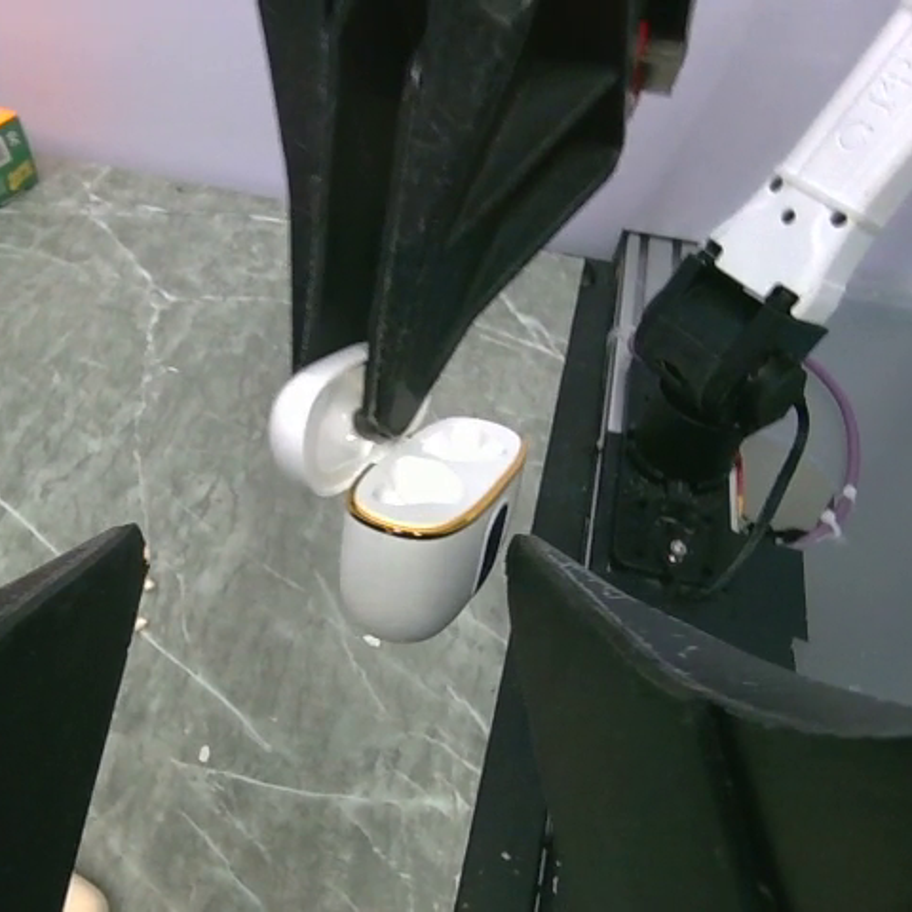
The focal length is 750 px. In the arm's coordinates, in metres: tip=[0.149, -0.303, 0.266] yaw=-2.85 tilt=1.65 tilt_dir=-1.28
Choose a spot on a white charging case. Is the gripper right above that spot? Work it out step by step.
White charging case: pixel (428, 493)
Going straight down, the gripper lands at: (323, 549)
Error right in the image ≈ 0.018 m
Error up in the image ≈ -0.005 m, ignoring height (the point only appears above the landing spot because of the viewpoint)
Image right, in the arm's axes = (cos(yaw), sin(yaw)) = (cos(-2.85), sin(-2.85)) = (-0.958, -0.287)
Image up, in the arm's axes = (-sin(yaw), cos(yaw)) = (0.287, -0.958)
Move = error right × image right + error up × image up = 0.018 × (-0.958, -0.287) + (-0.005) × (0.287, -0.958) = (-0.019, 0.000) m
Goal = tip + move = (0.149, -0.303) + (-0.019, 0.000) = (0.130, -0.303) m
Distance to move = √((-0.019)² + 0.000²) = 0.019 m
Lined up (within 0.02 m)? 0.019 < 0.02, so yes
